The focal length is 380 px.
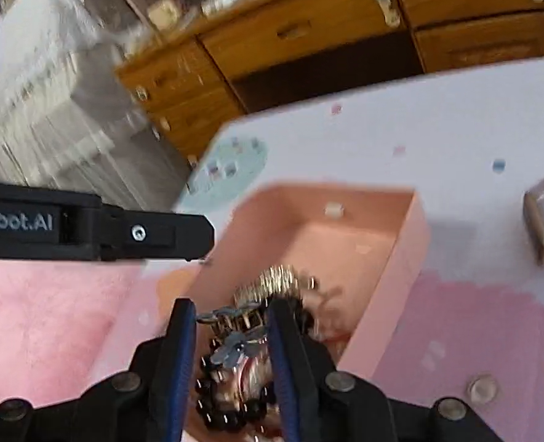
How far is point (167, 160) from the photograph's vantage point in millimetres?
1302

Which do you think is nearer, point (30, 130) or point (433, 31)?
point (433, 31)

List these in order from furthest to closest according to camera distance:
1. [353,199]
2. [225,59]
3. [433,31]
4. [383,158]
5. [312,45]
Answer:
[225,59] > [312,45] > [433,31] > [383,158] > [353,199]

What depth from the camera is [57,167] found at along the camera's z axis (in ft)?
4.440

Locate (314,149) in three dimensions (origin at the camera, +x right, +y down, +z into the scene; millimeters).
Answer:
(43, -70, 367)

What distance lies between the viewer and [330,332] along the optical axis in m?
0.225

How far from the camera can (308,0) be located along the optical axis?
695 millimetres

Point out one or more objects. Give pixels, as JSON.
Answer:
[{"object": "black bracelet", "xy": [223, 409]}]

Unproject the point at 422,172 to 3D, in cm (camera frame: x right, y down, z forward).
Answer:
(11.9, -3.7, 27.8)

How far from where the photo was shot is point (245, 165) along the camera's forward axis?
40.7cm

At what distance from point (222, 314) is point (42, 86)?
4.323 ft

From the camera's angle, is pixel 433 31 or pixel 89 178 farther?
pixel 89 178

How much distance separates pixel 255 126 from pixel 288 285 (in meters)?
0.253

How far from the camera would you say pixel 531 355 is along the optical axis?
0.508 ft

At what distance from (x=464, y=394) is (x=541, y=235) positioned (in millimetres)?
95

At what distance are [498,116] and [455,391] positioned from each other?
0.227m

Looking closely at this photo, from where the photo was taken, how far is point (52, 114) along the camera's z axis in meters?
1.126

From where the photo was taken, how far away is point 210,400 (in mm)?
213
